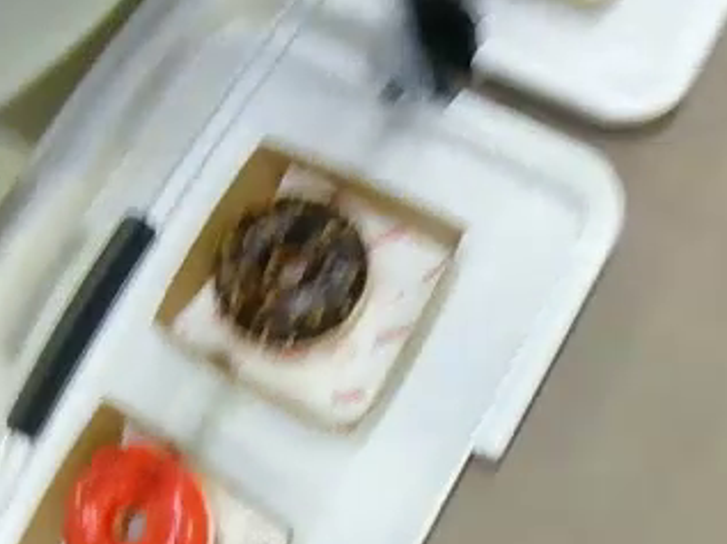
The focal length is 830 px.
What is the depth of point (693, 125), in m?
0.54
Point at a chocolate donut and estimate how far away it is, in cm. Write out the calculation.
Position in the image: (290, 272)
Edges: (243, 336), (338, 209)
Size in pixels = √((338 − 243)² + (336 − 209)²) = 159 px
Actual size ≈ 9.1 cm
Depth = focal length × actual size ÷ size in pixels = 830 × 9.1 ÷ 159 = 47.5 cm
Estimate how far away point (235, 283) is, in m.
0.46
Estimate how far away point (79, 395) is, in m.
0.44
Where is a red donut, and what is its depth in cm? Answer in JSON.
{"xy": [136, 522], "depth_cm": 41.2}
